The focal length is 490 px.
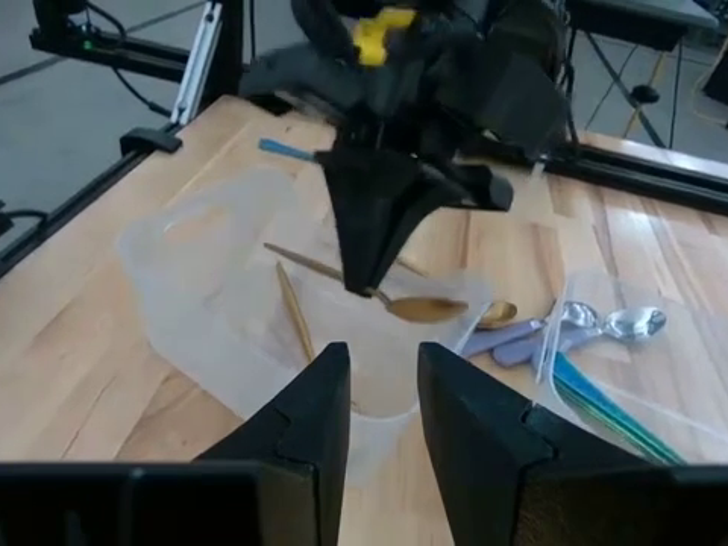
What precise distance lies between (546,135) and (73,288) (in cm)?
33.1

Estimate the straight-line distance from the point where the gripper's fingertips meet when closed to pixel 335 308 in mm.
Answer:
274

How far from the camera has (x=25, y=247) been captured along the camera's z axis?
366 millimetres

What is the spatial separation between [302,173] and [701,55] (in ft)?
19.580

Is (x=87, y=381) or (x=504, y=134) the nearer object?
(x=504, y=134)

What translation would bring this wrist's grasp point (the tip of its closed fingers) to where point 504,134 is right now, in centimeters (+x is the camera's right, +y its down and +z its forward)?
(6.1, -8.6, 12.7)

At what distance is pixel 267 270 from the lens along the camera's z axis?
1.316 ft

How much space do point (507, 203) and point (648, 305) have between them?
0.239 meters

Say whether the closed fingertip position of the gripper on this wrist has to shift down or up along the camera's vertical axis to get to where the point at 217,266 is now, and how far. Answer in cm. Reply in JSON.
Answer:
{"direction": "up", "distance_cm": 2.5}

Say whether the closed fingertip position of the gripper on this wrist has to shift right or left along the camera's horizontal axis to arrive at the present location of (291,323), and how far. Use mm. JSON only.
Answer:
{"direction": "left", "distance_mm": 60}

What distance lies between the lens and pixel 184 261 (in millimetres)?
383

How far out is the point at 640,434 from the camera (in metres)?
0.341

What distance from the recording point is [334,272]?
410 mm

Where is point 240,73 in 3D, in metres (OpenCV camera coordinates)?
(-0.168, -0.269, 0.652)

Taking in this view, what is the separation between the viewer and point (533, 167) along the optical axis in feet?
2.125

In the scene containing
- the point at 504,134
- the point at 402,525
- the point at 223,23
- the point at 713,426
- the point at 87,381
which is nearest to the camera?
the point at 504,134

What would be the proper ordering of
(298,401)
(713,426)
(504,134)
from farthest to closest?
(713,426) > (504,134) > (298,401)

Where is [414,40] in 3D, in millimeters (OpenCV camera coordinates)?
(25, -117, 247)

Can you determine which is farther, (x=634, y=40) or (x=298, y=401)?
(x=634, y=40)

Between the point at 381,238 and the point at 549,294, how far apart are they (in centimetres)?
24.6

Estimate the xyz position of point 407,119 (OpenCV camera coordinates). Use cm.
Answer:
(2.1, -7.8, 24.7)

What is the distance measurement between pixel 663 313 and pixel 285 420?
0.493 m

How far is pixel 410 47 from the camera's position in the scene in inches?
9.70

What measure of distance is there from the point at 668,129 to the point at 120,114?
3467mm

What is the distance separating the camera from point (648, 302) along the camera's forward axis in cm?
47.4

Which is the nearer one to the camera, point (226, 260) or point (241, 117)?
point (226, 260)

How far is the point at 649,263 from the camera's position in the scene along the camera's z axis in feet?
1.734
